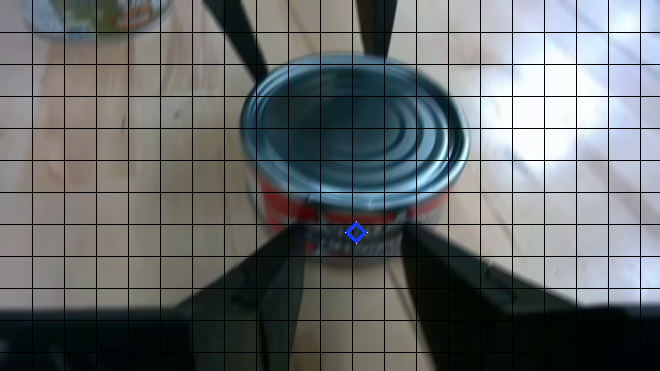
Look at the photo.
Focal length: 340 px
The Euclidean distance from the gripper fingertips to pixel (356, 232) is 0.006 metres.
